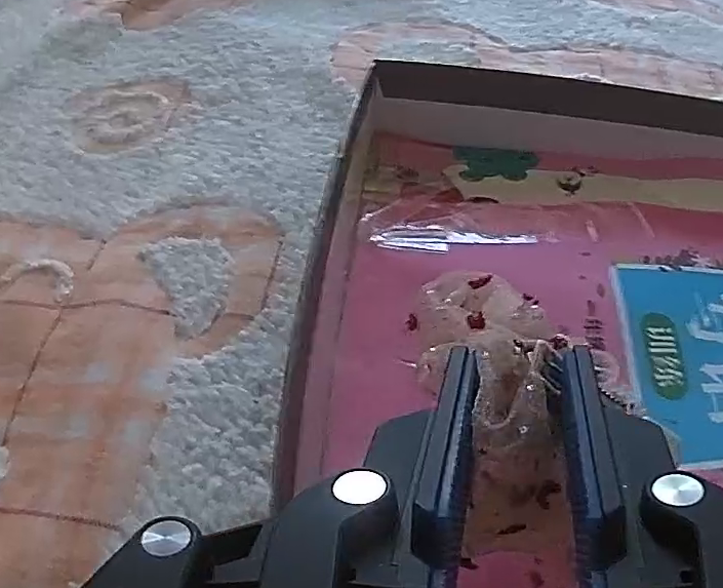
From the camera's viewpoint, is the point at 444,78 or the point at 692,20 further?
the point at 692,20

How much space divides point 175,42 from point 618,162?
0.253 m

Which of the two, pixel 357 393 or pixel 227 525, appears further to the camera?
pixel 357 393

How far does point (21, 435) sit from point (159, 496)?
5.4 cm

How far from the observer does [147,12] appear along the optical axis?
35.9 centimetres

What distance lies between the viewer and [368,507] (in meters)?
0.073

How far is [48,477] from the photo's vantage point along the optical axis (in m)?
0.170

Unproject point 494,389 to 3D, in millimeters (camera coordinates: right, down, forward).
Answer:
(25, 18, 118)

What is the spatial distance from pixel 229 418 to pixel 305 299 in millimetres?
50

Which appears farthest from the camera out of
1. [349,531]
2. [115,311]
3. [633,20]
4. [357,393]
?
[633,20]

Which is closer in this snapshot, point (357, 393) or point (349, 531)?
point (349, 531)

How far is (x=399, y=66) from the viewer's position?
0.249 m

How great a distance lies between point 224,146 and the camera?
0.276 m

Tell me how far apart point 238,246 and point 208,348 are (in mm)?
47

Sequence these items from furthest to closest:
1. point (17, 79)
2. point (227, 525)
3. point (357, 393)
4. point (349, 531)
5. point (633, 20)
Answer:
point (633, 20) → point (17, 79) → point (357, 393) → point (227, 525) → point (349, 531)

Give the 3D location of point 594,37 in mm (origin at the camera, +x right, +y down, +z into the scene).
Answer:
(140, -159, 349)

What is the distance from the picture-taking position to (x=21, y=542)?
0.508 feet

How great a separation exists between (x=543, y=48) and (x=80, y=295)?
279mm

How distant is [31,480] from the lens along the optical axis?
0.169 meters

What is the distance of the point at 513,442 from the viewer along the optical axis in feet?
0.363

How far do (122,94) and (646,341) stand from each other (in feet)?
0.897

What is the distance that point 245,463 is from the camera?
177 mm

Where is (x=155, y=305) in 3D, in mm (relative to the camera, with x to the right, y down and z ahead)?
(-74, 5, 217)
